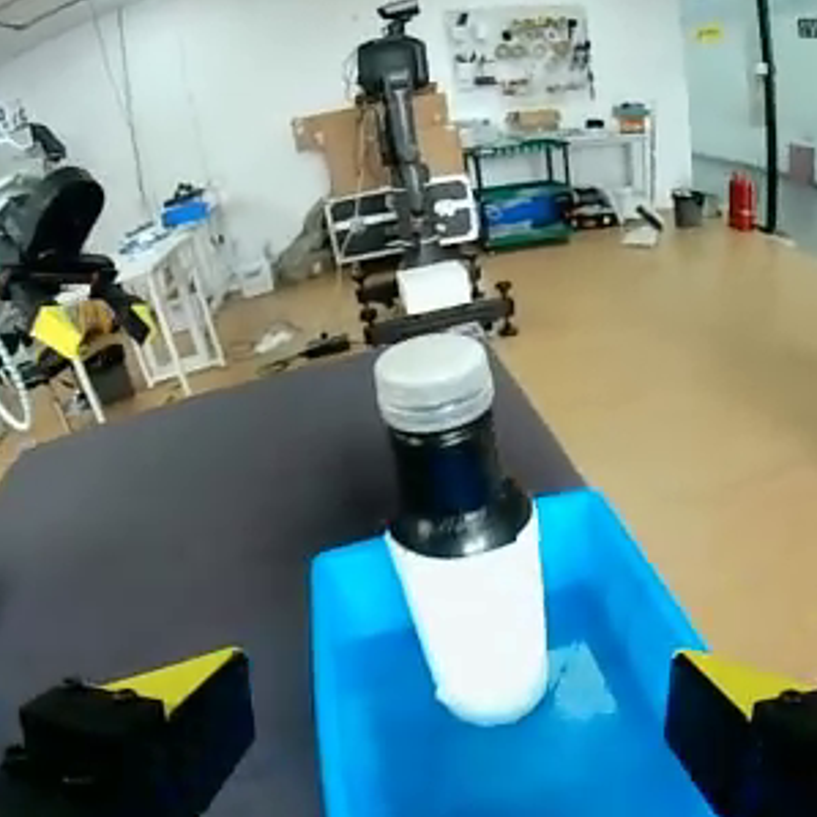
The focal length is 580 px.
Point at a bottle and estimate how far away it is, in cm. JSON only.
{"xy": [465, 531], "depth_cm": 22.4}
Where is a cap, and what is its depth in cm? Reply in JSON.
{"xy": [435, 378], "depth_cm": 19.6}
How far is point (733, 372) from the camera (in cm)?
209.0
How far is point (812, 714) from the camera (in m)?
0.066
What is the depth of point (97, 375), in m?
2.306
